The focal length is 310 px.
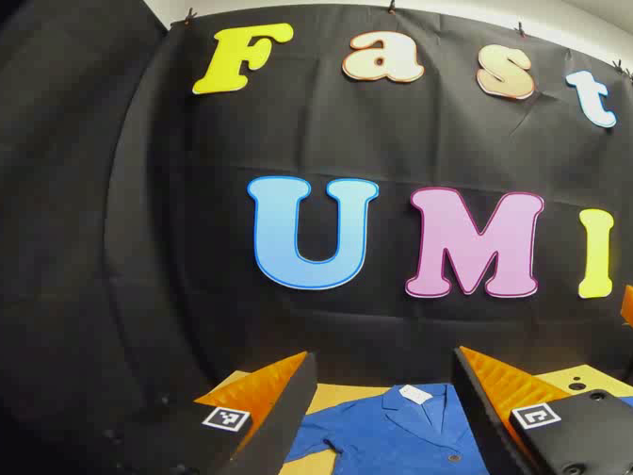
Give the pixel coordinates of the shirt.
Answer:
(405, 467)

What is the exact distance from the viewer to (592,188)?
0.548 meters

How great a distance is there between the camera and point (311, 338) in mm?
746

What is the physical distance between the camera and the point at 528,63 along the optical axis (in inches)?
23.30

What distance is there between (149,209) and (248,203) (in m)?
0.356

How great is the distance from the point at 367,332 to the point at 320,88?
73.8 centimetres

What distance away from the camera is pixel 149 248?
83.1cm

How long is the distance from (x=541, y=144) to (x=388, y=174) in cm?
44.0

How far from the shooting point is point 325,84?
0.719 meters

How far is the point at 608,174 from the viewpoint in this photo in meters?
0.526

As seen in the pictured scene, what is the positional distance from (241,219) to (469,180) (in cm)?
58.8

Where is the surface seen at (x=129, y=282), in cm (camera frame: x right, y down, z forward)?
(-57.1, 15.3, 77.1)

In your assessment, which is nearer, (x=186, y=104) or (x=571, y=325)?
(x=571, y=325)

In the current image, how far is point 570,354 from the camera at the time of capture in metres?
0.574

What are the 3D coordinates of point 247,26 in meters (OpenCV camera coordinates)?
(-0.288, -0.795, 0.772)

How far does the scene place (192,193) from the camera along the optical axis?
0.802 meters

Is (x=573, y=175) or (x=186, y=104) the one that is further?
(x=186, y=104)
